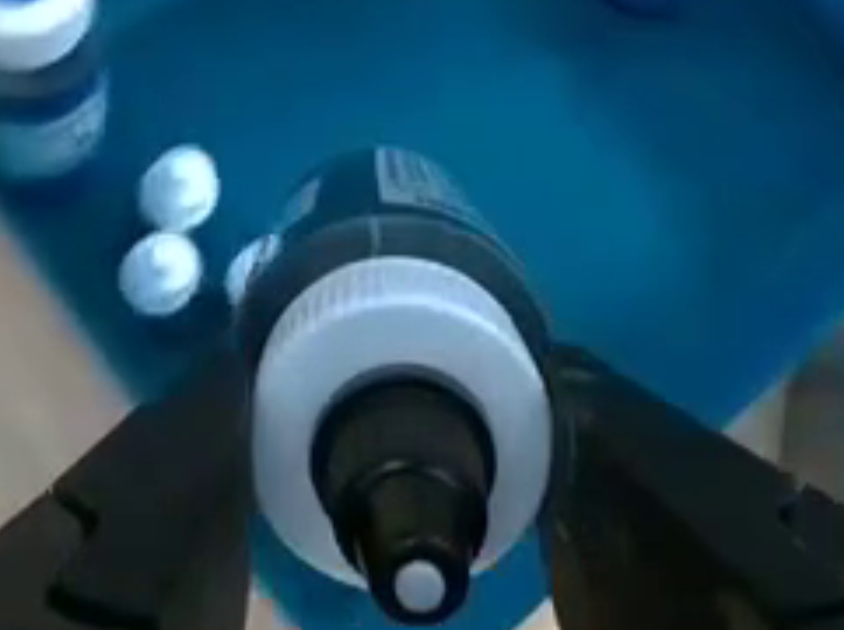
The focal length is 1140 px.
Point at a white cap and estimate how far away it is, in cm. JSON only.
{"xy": [176, 197], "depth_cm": 26.3}
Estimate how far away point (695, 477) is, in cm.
7.6
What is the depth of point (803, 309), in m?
0.292
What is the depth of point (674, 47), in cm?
35.2
